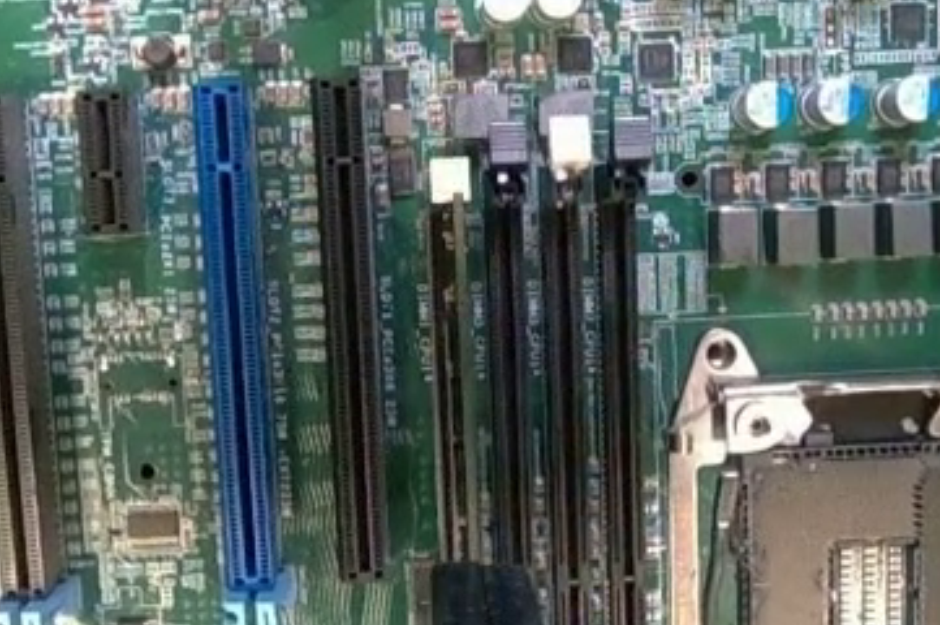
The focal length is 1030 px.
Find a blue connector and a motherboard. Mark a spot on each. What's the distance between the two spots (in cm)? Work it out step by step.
Blue connector: at (235, 316), depth ~ 18.3 cm
Motherboard: at (167, 251), depth ~ 18.9 cm
Difference in the image plane ~ 1.8 cm
Depth difference = 18.9 - 18.3 = 0.6 cm
Total distance = sqrt(difference in the image plane**2 + depth difference**2) = sqrt(1.8**2 + 0.6**2) = 1.9 cm
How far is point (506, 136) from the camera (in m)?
0.172
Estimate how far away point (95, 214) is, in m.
0.183
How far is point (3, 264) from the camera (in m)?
0.184
